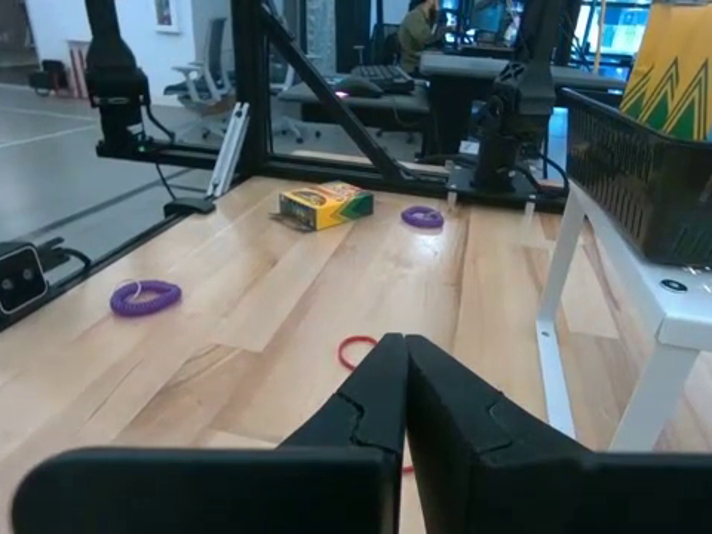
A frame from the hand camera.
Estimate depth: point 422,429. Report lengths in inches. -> Around 3.3 in
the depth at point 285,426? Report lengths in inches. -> Around 11.7 in
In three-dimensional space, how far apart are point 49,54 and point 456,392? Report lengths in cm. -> Around 507.5 cm
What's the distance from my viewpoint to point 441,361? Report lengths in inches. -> Around 3.5 in
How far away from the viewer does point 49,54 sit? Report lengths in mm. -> Around 4059 mm
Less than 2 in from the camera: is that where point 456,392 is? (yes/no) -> No
